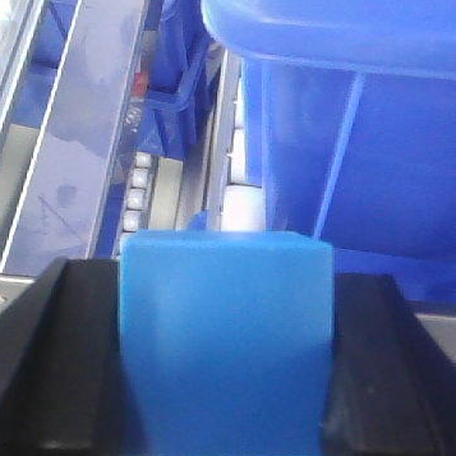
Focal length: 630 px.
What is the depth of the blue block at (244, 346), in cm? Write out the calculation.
Physical size ≈ 3.3 cm
Edge pixels: (121, 346), (330, 346)
Apparent size = 330 − 121 = 209 px
Depth = focal length × physical size ÷ apparent size = 630 × 3.3 ÷ 209 = 9.9 cm
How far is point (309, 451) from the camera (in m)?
0.100
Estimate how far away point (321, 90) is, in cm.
19.3
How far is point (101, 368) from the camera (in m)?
0.089
